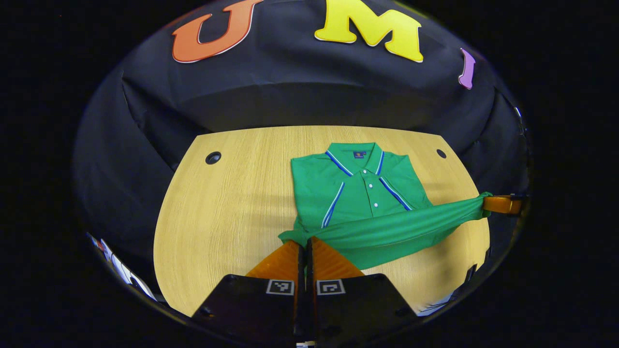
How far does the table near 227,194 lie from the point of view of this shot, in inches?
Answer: It's about 13.8 in away.
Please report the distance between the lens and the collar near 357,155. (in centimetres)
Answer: Estimated at 43.5 cm.
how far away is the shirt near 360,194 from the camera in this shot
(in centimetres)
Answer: Somewhere near 35.8 cm.
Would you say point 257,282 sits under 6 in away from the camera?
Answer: yes
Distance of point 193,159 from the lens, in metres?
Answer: 0.423 m from the camera.
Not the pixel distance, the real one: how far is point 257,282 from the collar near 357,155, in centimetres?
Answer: Approximately 43.4 cm.
